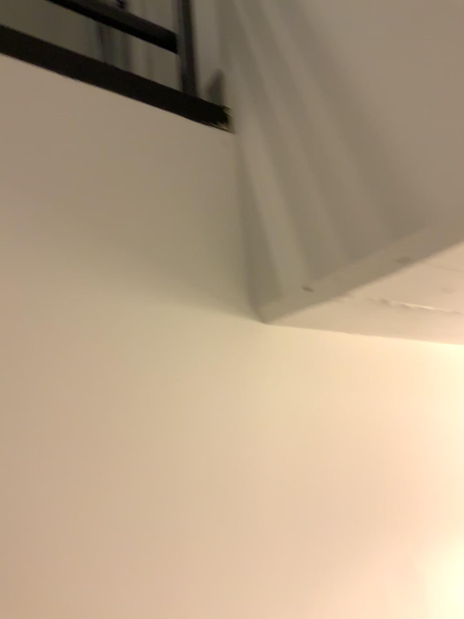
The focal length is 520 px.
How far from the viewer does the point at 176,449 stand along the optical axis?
66 centimetres

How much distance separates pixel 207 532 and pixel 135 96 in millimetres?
674

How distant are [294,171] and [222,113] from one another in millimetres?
246

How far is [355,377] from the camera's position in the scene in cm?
91

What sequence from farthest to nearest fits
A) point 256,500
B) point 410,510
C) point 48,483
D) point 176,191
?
point 410,510
point 176,191
point 256,500
point 48,483

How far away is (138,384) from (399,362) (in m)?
0.54

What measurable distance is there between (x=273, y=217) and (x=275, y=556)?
0.48 m

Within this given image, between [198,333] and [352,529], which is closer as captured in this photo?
[198,333]

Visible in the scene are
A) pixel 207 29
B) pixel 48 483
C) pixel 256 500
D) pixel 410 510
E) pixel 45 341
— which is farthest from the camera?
pixel 207 29

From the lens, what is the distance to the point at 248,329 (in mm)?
786

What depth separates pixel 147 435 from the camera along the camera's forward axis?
2.11 feet

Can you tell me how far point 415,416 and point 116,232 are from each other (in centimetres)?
63

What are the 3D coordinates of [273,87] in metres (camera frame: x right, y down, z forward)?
(0.07, -0.34, 0.82)

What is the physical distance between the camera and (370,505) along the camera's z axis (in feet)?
2.70

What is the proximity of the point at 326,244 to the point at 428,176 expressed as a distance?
0.48 feet

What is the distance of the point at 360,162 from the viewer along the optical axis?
0.63 m

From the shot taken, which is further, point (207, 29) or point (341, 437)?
point (207, 29)

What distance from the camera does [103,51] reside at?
1097 millimetres

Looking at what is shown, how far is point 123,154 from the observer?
2.48 feet

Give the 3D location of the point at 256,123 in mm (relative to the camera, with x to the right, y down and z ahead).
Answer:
(40, -284, 816)

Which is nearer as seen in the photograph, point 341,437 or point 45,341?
point 45,341

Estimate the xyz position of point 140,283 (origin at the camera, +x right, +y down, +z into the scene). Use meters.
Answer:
(-0.12, -0.03, 0.70)

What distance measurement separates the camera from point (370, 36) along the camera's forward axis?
2.10ft
